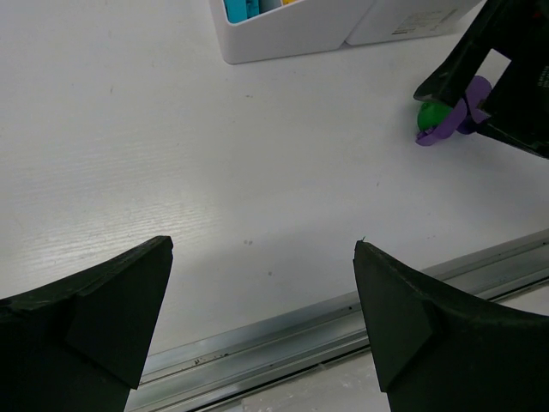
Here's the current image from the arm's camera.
Prompt: How far does the camera sit from point x=135, y=151? In cm, please. Just the number.
Response: 34.4

Prompt: How far does the camera sit from point x=317, y=75? In cm, please. Just the number.
Response: 39.1

Prompt: How far does the camera sit from point x=192, y=114? In cm, please. Just the number.
Response: 35.9

Prompt: How far does the camera sit from point x=140, y=158? In cm, please. Just the number.
Response: 34.4

Prompt: How far does the camera sit from point x=364, y=285? In cm, please. Just the number.
Response: 13.2

Prompt: How far does the camera sit from point x=170, y=82? In cm, please. Just the number.
Response: 35.8

Prompt: Point x=355, y=63 — depth? In cm, please. Just the number.
Response: 40.2

